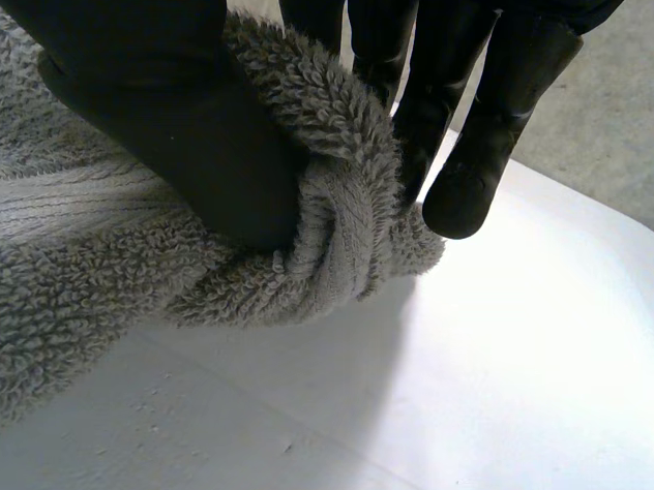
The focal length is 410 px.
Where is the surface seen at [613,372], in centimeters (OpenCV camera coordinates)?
(16.6, 7.4, 23.7)

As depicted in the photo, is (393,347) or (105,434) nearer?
(105,434)

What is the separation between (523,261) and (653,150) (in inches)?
15.12

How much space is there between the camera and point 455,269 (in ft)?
0.836

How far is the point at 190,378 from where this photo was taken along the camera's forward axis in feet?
0.450

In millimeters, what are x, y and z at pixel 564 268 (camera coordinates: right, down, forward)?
(190, 19, 326)

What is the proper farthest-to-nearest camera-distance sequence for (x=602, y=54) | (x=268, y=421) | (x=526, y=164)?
(x=526, y=164), (x=602, y=54), (x=268, y=421)

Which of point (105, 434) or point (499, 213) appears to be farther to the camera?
point (499, 213)

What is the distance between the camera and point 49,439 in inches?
4.35

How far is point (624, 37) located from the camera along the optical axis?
48.7 centimetres

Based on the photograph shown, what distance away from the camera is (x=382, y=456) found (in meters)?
0.144

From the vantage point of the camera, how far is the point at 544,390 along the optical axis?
0.202m

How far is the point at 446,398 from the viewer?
0.174 metres

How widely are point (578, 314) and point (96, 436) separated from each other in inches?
11.13

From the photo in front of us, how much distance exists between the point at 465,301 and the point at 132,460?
0.591 feet

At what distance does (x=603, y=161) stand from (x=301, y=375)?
0.581 meters

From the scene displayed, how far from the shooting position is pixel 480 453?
0.527ft

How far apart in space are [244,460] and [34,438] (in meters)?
0.058

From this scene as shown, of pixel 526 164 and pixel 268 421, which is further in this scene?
pixel 526 164

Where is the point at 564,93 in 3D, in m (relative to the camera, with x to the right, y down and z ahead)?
(0.312, -0.199, 0.532)

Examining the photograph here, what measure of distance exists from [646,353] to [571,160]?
376mm

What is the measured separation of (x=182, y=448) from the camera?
0.400ft

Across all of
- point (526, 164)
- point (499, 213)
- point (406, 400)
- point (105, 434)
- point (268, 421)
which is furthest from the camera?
point (526, 164)
